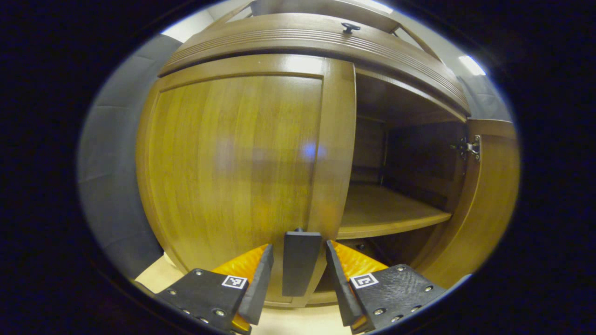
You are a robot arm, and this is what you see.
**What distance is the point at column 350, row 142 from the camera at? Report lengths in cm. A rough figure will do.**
about 12 centimeters

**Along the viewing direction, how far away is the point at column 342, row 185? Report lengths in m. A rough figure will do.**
about 0.13 meters

